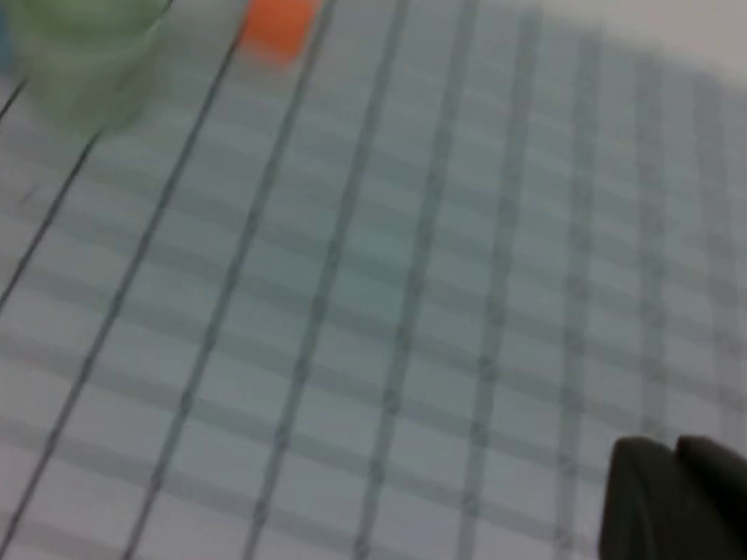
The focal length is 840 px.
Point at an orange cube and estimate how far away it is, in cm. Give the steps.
Location: (283, 6)
Edges: (249, 5), (308, 29)
Size in the image = √((308 - 249)² + (29 - 5)²) = 64 px
Actual size ≈ 3.9 cm
Distance = focal length · actual size / size in the image = 840 · 3.9 / 64 = 51.2 cm
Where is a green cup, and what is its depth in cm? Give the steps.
Location: (82, 15)
Edges: (16, 55), (164, 10)
Size in the image = √((164 - 16)² + (55 - 10)²) = 155 px
Actual size ≈ 7.9 cm
Distance = focal length · actual size / size in the image = 840 · 7.9 / 155 = 42.8 cm
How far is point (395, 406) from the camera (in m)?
0.434
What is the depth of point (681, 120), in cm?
62.4
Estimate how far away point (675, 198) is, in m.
0.580
